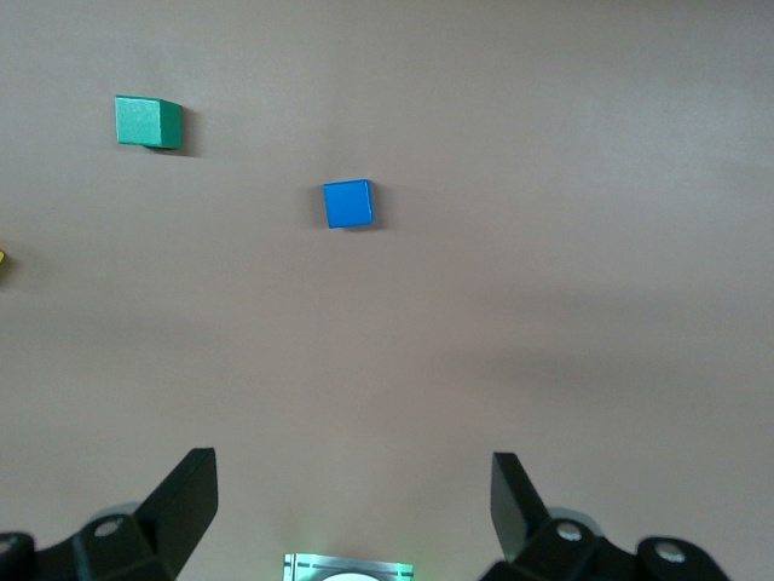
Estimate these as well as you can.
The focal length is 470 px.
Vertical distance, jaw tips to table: 433 millimeters
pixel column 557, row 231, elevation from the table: 0 millimeters
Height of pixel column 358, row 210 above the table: 48 millimeters
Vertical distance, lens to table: 577 millimeters
